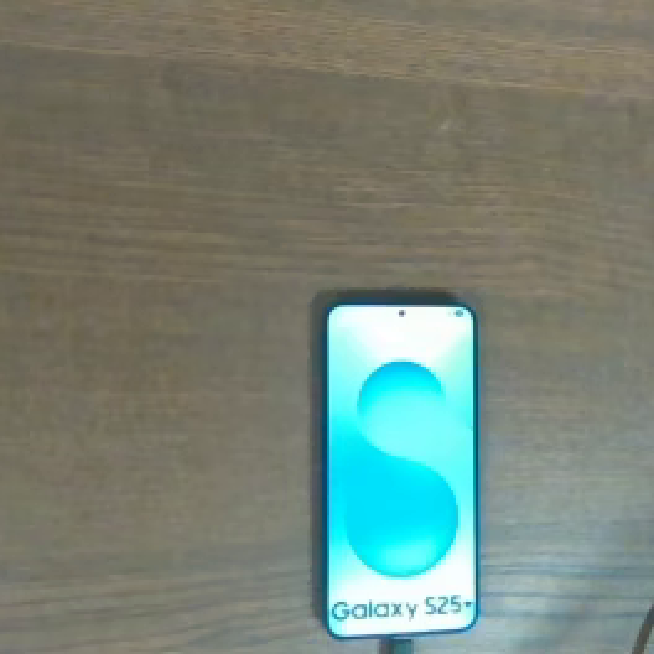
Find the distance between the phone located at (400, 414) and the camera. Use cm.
Approximately 38.6 centimetres
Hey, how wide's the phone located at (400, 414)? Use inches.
Approximately 3.0 inches
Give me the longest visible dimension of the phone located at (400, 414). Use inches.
Approximately 6.3 inches
